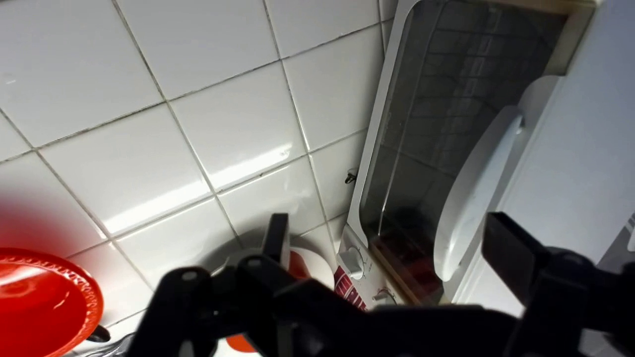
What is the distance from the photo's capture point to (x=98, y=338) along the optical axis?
0.416m

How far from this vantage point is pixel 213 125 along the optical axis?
13.98 inches

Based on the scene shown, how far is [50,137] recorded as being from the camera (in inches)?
11.93

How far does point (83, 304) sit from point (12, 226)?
0.309 feet

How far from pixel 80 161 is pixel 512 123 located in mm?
347

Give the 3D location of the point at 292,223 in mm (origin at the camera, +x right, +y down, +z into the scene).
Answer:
(-35, 54, 465)

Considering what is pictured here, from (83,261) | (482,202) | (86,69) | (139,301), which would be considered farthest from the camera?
(139,301)

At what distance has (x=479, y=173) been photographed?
24.0 cm

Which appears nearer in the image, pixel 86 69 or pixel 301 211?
pixel 86 69

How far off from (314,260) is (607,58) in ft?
1.204

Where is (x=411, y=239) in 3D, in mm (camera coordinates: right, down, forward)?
(103, 67, 413)

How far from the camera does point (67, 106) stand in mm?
297

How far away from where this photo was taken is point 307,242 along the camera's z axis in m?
0.495

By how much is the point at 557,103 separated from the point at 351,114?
0.224 metres

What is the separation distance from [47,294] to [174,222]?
0.140 m

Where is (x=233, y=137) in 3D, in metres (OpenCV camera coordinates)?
(-0.088, -0.045, 0.369)

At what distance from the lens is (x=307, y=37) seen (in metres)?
0.349

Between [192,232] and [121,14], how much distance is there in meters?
0.227

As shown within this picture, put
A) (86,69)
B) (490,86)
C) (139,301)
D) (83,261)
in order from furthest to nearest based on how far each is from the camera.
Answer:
1. (139,301)
2. (490,86)
3. (83,261)
4. (86,69)

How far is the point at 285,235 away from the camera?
0.138m

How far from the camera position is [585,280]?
104mm

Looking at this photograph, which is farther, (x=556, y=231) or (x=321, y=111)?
(x=321, y=111)

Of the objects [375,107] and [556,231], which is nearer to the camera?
[556,231]
